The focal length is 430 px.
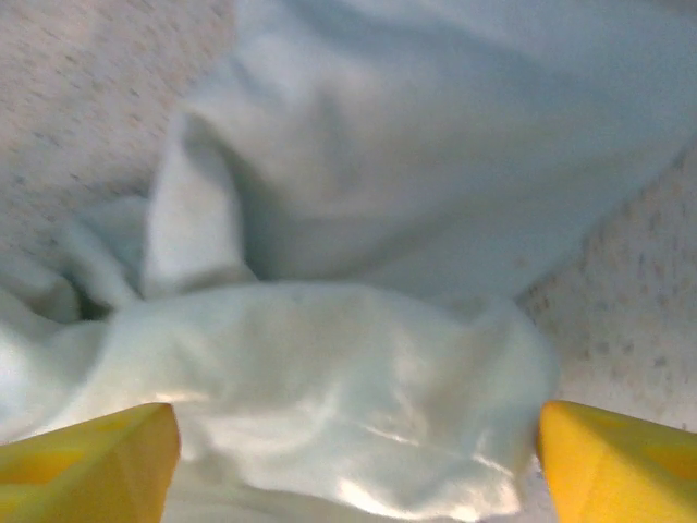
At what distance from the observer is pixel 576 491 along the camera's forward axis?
0.078m

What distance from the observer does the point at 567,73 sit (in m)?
0.127

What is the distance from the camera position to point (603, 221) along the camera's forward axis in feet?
0.415

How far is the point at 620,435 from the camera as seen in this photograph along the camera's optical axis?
2.85 inches

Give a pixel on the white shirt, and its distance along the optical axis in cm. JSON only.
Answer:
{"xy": [359, 218], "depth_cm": 15.2}

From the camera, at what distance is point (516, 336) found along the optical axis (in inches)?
4.06

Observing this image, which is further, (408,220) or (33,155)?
(33,155)

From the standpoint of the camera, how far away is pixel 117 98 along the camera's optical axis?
189 mm

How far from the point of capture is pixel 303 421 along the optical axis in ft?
0.362

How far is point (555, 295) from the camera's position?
132 millimetres

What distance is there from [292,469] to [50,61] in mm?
218

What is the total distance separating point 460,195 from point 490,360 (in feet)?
0.192

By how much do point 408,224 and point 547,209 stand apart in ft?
0.143

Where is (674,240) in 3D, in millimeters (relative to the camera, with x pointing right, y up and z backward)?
(93, 7, -121)

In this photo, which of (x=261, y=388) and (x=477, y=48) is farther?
(x=477, y=48)

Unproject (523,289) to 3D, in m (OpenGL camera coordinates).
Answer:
(0.055, -0.007, -0.135)

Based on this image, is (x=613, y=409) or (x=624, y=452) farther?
(x=613, y=409)

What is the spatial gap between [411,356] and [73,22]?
218 mm
